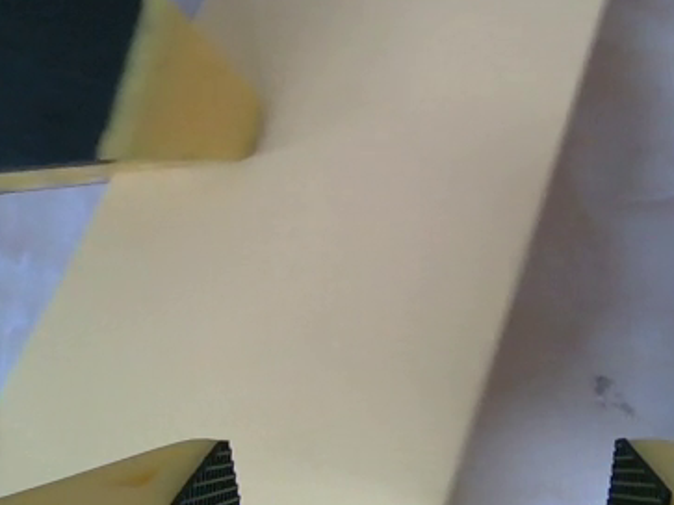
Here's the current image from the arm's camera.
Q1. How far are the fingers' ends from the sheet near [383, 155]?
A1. About 8.9 centimeters

